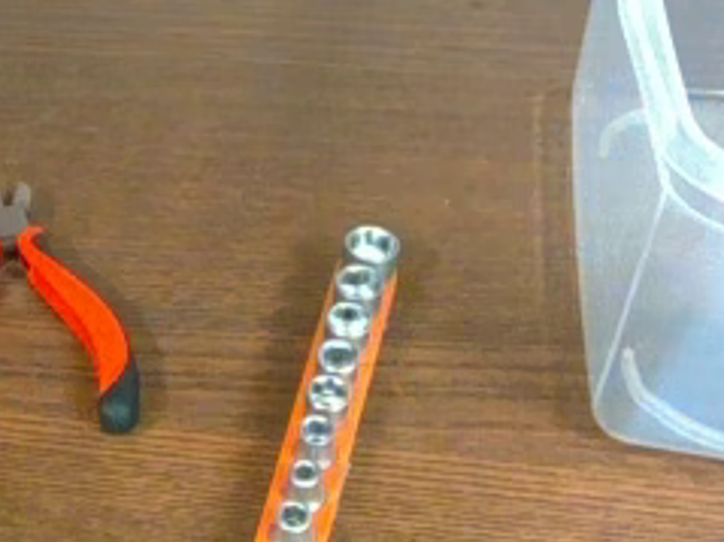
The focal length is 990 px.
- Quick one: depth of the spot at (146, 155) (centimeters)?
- 35.2 centimeters.
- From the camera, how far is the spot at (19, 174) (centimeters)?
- 33.8 centimeters.
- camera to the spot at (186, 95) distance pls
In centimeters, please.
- 37.9 centimeters.
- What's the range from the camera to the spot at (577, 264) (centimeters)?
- 32.9 centimeters.
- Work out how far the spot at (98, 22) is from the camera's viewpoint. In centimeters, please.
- 41.3 centimeters.
